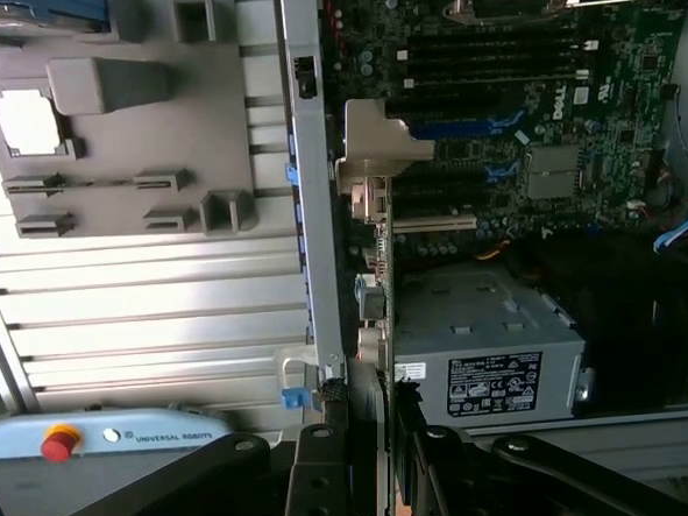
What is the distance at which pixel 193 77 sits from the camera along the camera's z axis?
379 millimetres

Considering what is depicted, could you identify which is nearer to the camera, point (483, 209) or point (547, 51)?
point (547, 51)

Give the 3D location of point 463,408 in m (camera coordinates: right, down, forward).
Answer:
(0.085, 0.106, 0.321)

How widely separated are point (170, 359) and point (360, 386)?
0.39 metres

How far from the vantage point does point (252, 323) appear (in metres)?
0.47

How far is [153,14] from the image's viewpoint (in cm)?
36.0

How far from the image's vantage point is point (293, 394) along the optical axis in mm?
314

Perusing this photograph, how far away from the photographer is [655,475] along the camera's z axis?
55.6 centimetres

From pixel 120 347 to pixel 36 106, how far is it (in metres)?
0.24

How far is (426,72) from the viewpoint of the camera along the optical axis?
1.200ft

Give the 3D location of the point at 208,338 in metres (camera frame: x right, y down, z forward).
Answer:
(-0.140, 0.083, 0.473)

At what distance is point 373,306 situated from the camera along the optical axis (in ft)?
0.49

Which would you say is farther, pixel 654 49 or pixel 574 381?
pixel 654 49

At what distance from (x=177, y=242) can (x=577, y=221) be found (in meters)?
0.38

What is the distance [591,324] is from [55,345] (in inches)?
19.68

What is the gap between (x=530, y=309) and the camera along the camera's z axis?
34.9 cm

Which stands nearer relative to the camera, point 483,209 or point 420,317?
point 420,317
